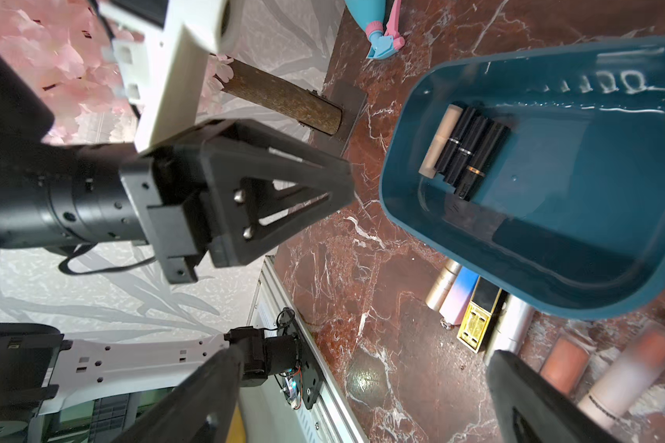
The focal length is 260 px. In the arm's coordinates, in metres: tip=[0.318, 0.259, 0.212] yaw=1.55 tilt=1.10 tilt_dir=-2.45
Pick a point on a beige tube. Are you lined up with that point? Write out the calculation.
Beige tube: pixel (452, 114)
Where the gripper would land, going straight down: (558, 323)
Gap right in the picture ≈ -0.062 m
Gap up in the picture ≈ 0.209 m
Picture right, in the arm's axes = (cos(yaw), sin(yaw)) = (cos(1.55), sin(1.55)) = (0.021, 1.000)
Picture up, in the arm's axes = (-sin(yaw), cos(yaw)) = (-1.000, 0.021)
Move = gap right × picture right + gap up × picture up = -0.062 × (0.021, 1.000) + 0.209 × (-1.000, 0.021) = (-0.210, -0.058) m
Goal = tip + move = (0.318, 0.259) + (-0.210, -0.058) = (0.108, 0.201) m
Distance to move = √((-0.210)² + (-0.058)²) = 0.218 m
Lined up (within 0.02 m)? 0.218 ≥ 0.02, so no
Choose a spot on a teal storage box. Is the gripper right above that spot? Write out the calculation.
Teal storage box: pixel (579, 223)
Where the gripper would land, going straight down: (558, 323)
Gap right in the picture ≈ 0.028 m
Gap up in the picture ≈ 0.075 m
Picture right, in the arm's axes = (cos(yaw), sin(yaw)) = (cos(1.55), sin(1.55)) = (0.021, 1.000)
Picture up, in the arm's axes = (-sin(yaw), cos(yaw)) = (-1.000, 0.021)
Move = gap right × picture right + gap up × picture up = 0.028 × (0.021, 1.000) + 0.075 × (-1.000, 0.021) = (-0.074, 0.030) m
Goal = tip + move = (0.318, 0.259) + (-0.074, 0.030) = (0.244, 0.289) m
Distance to move = √((-0.074)² + 0.030²) = 0.080 m
Lined up (within 0.02 m)? 0.080 ≥ 0.02, so no
